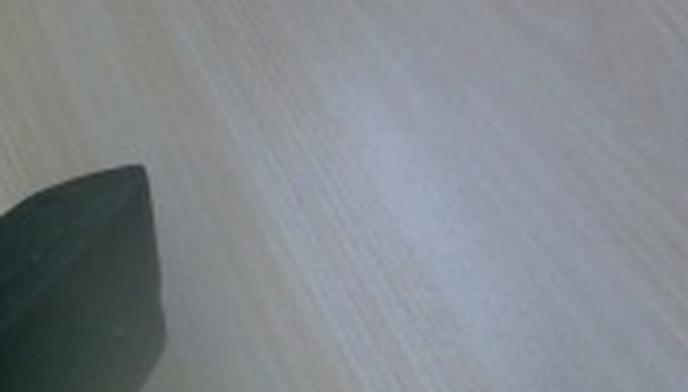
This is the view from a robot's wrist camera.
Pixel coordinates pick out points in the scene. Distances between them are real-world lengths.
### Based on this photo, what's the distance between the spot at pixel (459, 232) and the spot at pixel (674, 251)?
5.1 cm

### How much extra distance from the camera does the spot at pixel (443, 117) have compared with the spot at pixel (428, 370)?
3.1 cm

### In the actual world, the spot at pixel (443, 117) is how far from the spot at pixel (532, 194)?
3.2 cm

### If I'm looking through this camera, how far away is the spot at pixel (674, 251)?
18.9 cm

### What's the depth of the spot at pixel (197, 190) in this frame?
21.7 cm

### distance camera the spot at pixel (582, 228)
19.6 cm

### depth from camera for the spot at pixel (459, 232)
20.0 cm

